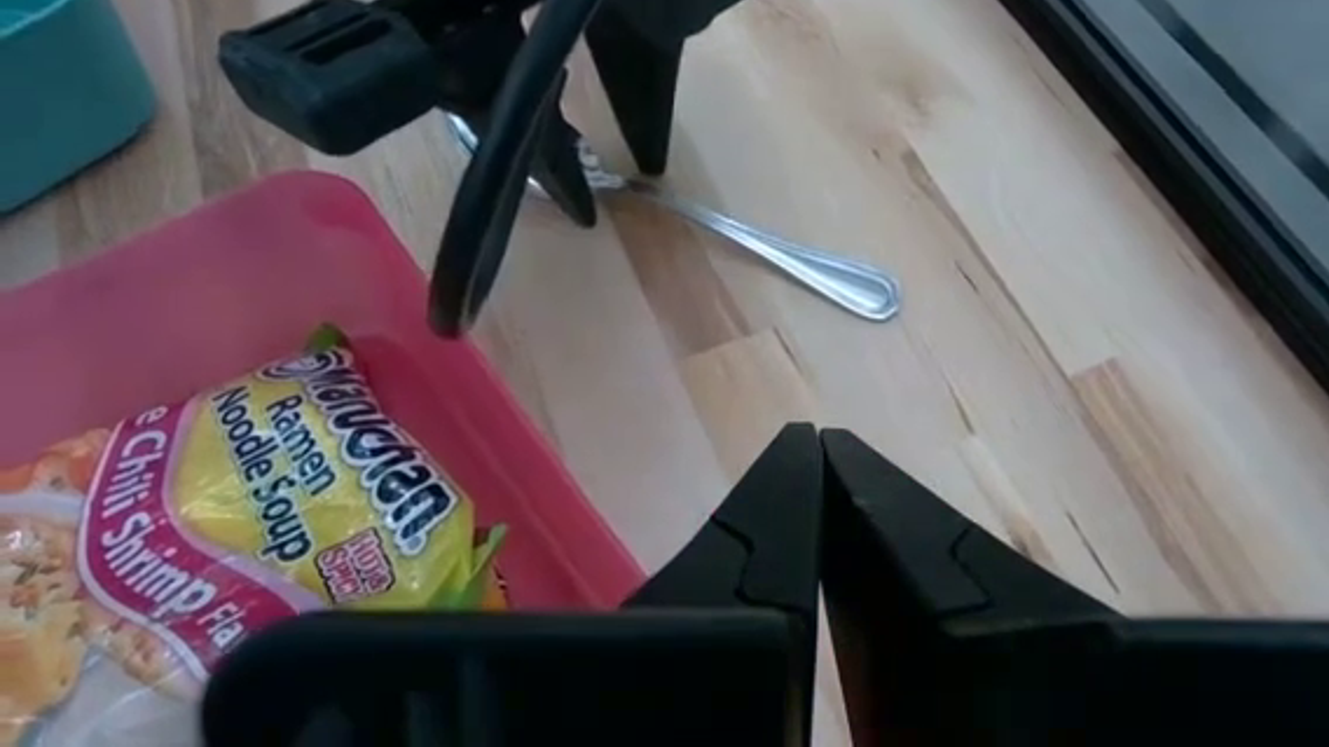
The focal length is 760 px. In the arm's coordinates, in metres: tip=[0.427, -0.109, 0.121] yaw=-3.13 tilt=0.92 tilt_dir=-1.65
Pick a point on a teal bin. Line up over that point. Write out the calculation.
Teal bin: pixel (76, 83)
Where the gripper would land: (732, 630)
Offset right in the picture ~ -0.216 m
Offset up in the picture ~ 0.152 m
Picture right, in the arm's axes = (cos(yaw), sin(yaw)) = (cos(-3.13), sin(-3.13)) = (-1.000, -0.012)
Picture up, in the arm's axes = (-sin(yaw), cos(yaw)) = (0.012, -1.000)
Move = offset right * picture right + offset up * picture up = -0.216 * (-1.000, -0.012) + 0.152 * (0.012, -1.000) = (0.218, -0.149) m
Target = tip + move = (0.427, -0.109) + (0.218, -0.149) = (0.645, -0.258) m
Distance to move = sqrt(0.218**2 + (-0.149)**2) = 0.264 m
Already lined up (within 0.02 m)? 0.264 >= 0.02, so no
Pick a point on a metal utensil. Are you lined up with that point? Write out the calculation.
Metal utensil: pixel (855, 286)
Where the gripper would land: (732, 630)
Offset right in the picture ~ 0.044 m
Offset up in the picture ~ 0.120 m
Picture right, in the arm's axes = (cos(yaw), sin(yaw)) = (cos(-3.13), sin(-3.13)) = (-1.000, -0.012)
Picture up, in the arm's axes = (-sin(yaw), cos(yaw)) = (0.012, -1.000)
Move = offset right * picture right + offset up * picture up = 0.044 * (-1.000, -0.012) + 0.120 * (0.012, -1.000) = (-0.043, -0.121) m
Target = tip + move = (0.427, -0.109) + (-0.043, -0.121) = (0.384, -0.230) m
Distance to move = sqrt((-0.043)**2 + (-0.121)**2) = 0.128 m
Lined up (within 0.02 m)? 0.128 >= 0.02, so no
